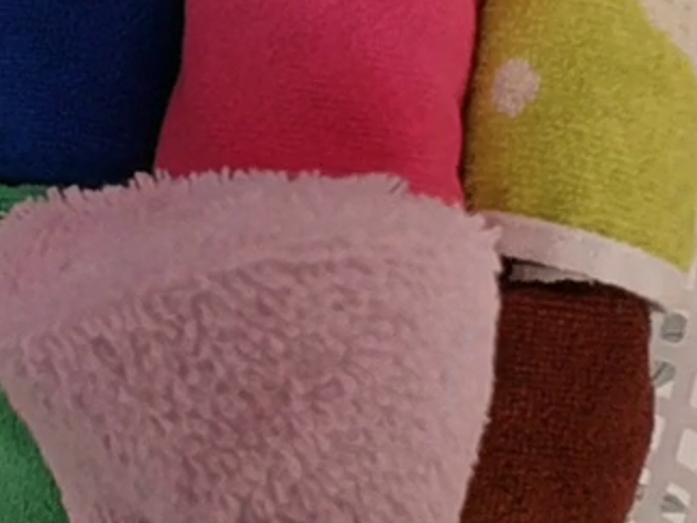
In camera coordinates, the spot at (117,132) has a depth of 12.5 centimeters.
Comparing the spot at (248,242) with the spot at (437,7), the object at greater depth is the spot at (437,7).
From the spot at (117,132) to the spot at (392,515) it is 8.5 centimeters.
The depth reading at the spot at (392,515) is 7.4 centimeters.
